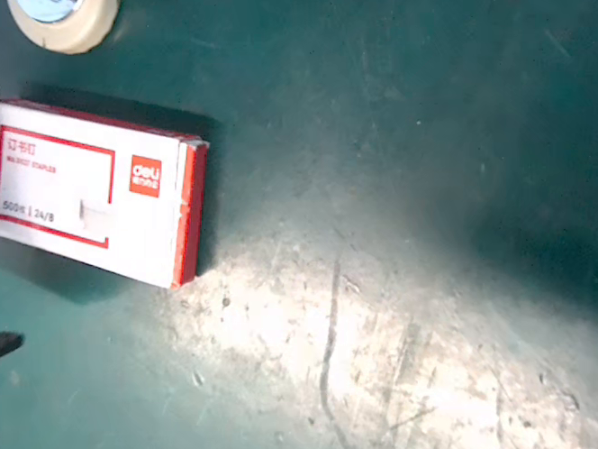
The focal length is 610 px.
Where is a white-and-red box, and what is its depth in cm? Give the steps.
Position in the image: (86, 186)
Edge pixels: (76, 259), (105, 118)
Span in pixels = sqrt((105 - 76)^2 + (259 - 118)^2) = 144 px
Actual span: about 3.8 cm
Depth = focal length * actual span / span in pixels = 610 * 3.8 / 144 = 16.1 cm
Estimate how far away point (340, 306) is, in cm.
16.1
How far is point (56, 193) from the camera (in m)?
0.170
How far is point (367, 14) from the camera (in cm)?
15.0
